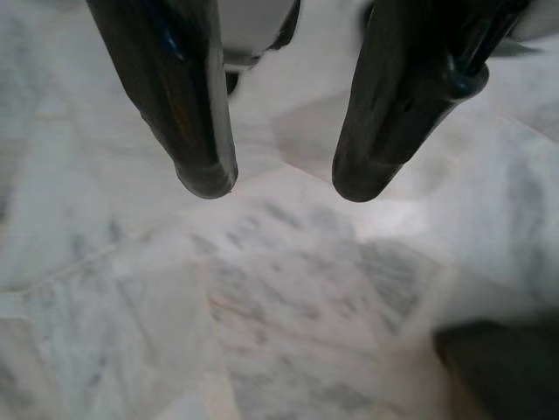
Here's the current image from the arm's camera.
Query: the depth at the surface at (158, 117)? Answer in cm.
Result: 6.4 centimeters
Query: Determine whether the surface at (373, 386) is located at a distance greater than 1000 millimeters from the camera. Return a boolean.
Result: False
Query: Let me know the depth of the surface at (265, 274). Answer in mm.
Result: 668 millimeters
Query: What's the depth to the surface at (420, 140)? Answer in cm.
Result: 7.0 centimeters
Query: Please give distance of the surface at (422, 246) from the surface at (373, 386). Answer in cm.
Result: 32.5 centimeters
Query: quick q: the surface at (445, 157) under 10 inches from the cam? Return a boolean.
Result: False
